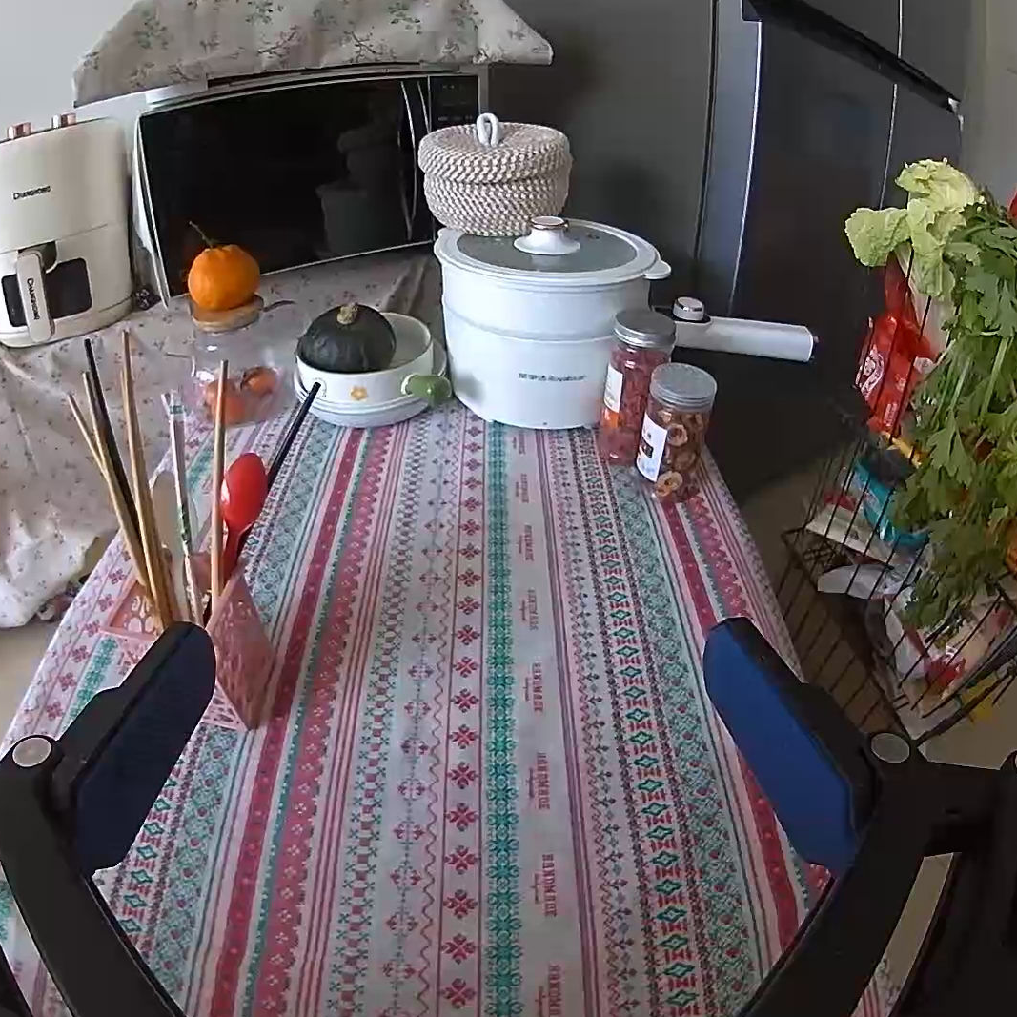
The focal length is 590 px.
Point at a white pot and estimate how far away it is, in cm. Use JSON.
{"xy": [530, 309], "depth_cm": 51.9}
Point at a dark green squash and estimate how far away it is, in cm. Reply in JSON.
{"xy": [344, 339], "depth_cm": 58.9}
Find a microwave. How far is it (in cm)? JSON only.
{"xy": [296, 171], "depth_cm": 64.8}
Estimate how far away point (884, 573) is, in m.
0.45
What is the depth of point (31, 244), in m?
0.56
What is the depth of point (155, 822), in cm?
28.0
